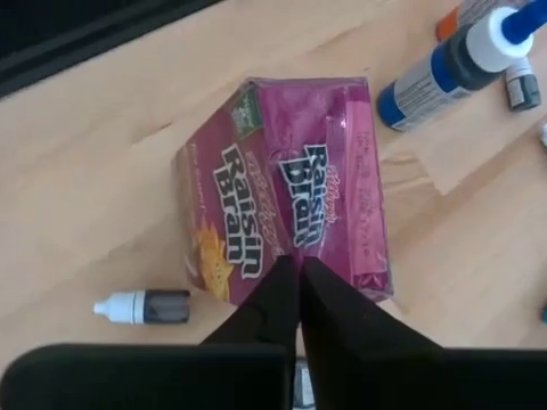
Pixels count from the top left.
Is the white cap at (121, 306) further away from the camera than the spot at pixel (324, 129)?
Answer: Yes
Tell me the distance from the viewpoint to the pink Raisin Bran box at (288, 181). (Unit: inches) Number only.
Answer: 4.3
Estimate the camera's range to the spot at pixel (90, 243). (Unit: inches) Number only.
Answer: 8.0
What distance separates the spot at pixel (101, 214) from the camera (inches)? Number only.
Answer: 8.1
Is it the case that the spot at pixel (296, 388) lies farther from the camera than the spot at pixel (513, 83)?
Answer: No
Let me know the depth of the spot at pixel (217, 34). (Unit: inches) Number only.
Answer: 9.5
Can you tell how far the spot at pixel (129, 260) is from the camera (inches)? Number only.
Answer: 8.1
